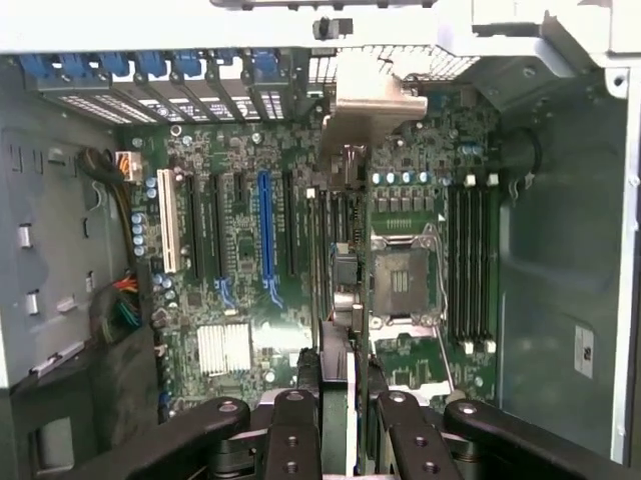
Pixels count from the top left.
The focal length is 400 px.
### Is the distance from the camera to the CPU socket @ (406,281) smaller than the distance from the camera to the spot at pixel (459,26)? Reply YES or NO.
NO

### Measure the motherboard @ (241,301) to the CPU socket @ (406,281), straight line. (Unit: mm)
That's roughly 147 millimeters.

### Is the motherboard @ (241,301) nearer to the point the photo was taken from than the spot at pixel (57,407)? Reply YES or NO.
NO

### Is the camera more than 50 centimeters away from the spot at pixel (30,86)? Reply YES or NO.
NO

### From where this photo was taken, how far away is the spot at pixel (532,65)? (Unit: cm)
Estimated at 21.9 centimeters.

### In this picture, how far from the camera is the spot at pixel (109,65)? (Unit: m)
I'd estimate 0.211 meters.

